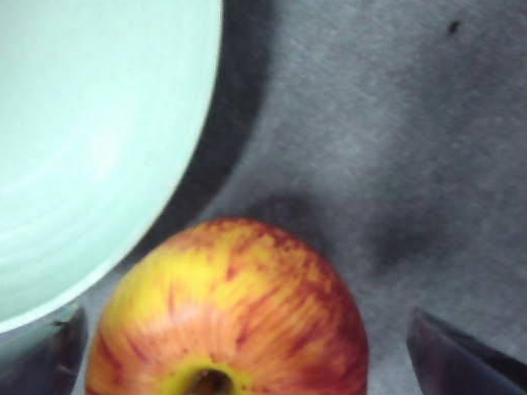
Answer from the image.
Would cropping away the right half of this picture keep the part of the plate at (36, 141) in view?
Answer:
yes
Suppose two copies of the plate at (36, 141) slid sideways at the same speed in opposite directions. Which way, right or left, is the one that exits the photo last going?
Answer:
right
